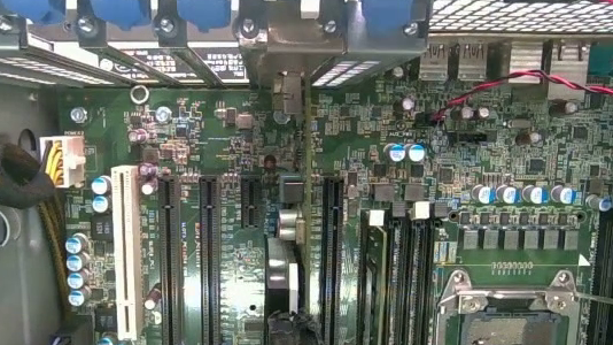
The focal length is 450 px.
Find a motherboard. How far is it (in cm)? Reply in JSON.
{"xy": [433, 243], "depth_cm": 22.8}
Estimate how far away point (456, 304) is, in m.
0.23
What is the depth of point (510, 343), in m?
0.24
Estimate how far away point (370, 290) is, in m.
0.23
